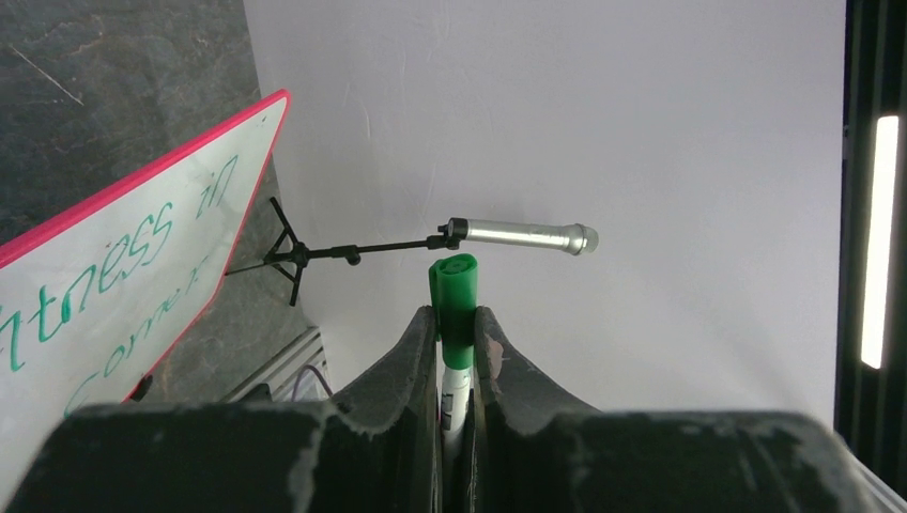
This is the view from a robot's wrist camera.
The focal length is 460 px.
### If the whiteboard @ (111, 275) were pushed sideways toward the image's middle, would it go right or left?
right

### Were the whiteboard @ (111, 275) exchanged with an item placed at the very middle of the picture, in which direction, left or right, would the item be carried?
left

